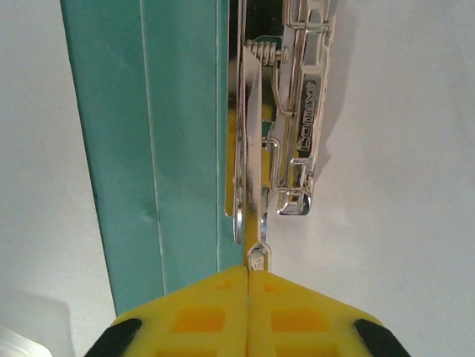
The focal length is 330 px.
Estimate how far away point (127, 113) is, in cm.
9.7
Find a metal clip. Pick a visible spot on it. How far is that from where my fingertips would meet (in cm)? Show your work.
Where the fingertips would meet: pixel (249, 286), depth ≈ 9.3 cm
Metal clip: pixel (274, 130), depth ≈ 9.1 cm
Forward = object depth − fingertip depth = 9.1 − 9.3 = -0.2 cm
Right of the fingertips ≈ 0.7 cm
Down from the fingertips ≈ -4.4 cm
Total distance = √(forward² + right² + down²) = √((-0.2)² + 0.7² + (-4.4)²) = 4.5 cm
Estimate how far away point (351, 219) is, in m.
0.115
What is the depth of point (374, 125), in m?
0.102
